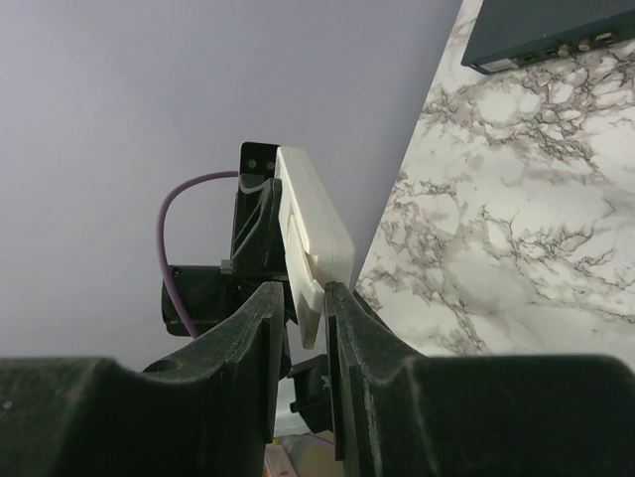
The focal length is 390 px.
Give me the range from the camera to pixel x=485, y=102.
=> 0.528 meters
Compute the depth of the remote control at x=316, y=232 in camera coordinates.
=> 0.157 meters
Of pixel x=315, y=299 and pixel x=494, y=41, which one is farther from the camera?
=> pixel x=494, y=41
Camera distance of pixel x=213, y=46?
=> 0.614 meters
Depth of pixel x=4, y=170 from the viewer?
=> 0.585 meters
I need the actual distance from pixel x=397, y=333 to the remote control at x=316, y=232, not the on-screen one.
=> 0.464 meters
Depth of pixel x=136, y=44 from the viewer?
=> 0.584 meters
